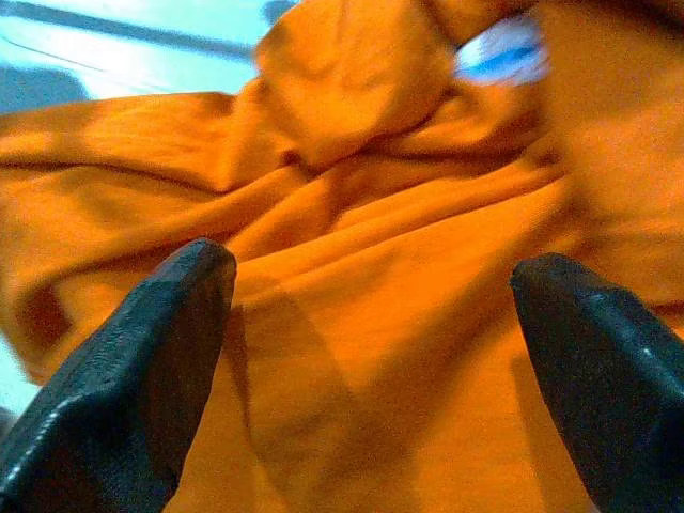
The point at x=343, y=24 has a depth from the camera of 13.7 cm.
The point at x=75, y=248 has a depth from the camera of 11.0 cm.
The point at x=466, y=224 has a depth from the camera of 11.6 cm.
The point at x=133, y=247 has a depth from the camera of 11.2 cm.
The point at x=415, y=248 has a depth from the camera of 11.5 cm.
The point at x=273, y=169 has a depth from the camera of 13.8 cm.
